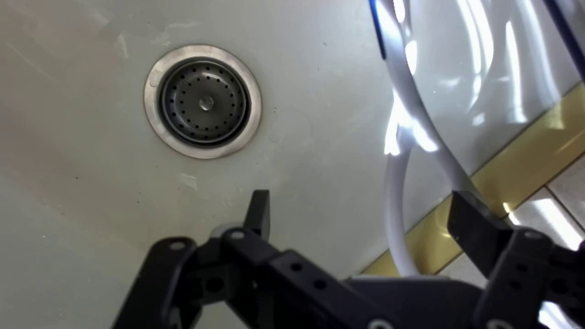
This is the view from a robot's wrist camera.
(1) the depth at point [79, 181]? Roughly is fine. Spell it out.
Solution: Thirteen inches.
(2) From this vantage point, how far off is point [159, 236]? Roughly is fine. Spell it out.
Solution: Fourteen inches.
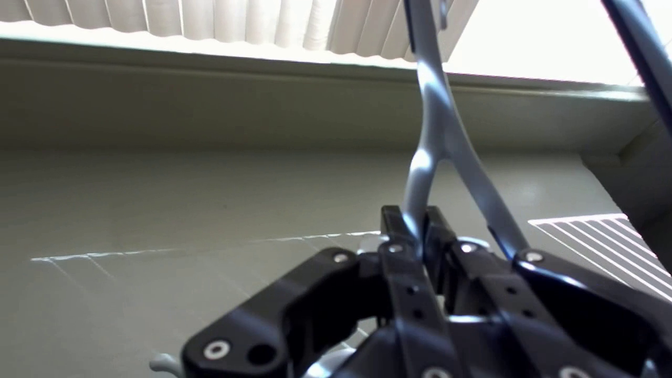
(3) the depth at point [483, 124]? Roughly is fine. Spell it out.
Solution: Sixteen inches.
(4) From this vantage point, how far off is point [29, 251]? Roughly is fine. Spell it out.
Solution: Ten inches.
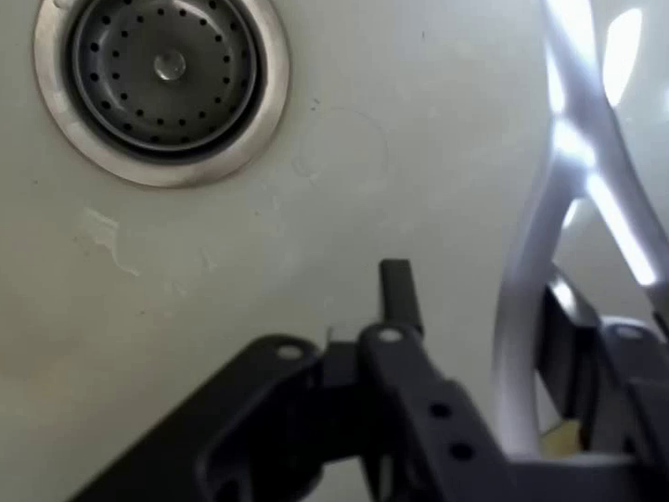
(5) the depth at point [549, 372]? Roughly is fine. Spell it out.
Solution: Six inches.
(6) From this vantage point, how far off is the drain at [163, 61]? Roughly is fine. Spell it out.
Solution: Twelve inches.
